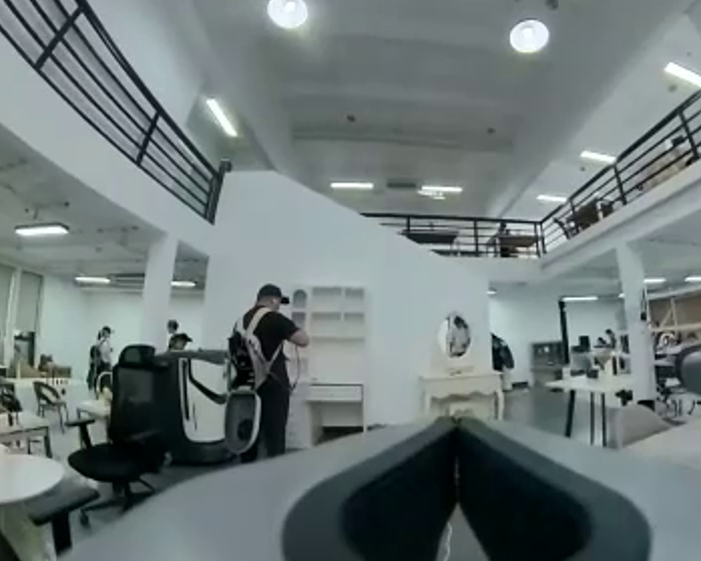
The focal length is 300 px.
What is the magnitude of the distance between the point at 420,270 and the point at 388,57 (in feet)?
12.407

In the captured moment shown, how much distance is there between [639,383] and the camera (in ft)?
8.139

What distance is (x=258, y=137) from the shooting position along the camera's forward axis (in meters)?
5.694

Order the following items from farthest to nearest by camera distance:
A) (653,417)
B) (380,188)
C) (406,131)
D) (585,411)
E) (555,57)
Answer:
(380,188) → (406,131) → (555,57) → (585,411) → (653,417)

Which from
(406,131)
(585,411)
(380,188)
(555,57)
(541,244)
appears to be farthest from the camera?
(380,188)

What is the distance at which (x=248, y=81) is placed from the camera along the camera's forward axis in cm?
498.0

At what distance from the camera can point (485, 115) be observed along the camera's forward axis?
212.67 inches

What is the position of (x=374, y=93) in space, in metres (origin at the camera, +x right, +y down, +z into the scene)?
(0.278, -3.646, 5.455)

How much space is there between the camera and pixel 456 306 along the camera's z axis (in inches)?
153.03

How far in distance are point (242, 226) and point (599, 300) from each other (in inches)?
305.58

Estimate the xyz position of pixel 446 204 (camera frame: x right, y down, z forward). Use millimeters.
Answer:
(2940, -2445, 9052)

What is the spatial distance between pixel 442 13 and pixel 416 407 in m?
5.681

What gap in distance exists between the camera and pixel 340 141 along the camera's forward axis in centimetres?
706.1

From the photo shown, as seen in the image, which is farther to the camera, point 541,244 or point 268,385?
point 541,244

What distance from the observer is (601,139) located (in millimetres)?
4713

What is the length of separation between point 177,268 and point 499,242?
647.4 centimetres

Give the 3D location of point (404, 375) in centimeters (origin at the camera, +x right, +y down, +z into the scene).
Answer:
(64.3, 120.8, 375.7)

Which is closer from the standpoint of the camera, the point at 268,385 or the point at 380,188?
the point at 268,385

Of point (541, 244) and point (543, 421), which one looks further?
point (541, 244)

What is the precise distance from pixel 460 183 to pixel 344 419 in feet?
22.975

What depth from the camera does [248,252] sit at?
4.196m

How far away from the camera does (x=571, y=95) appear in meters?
3.729

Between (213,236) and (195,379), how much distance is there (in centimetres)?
213.2
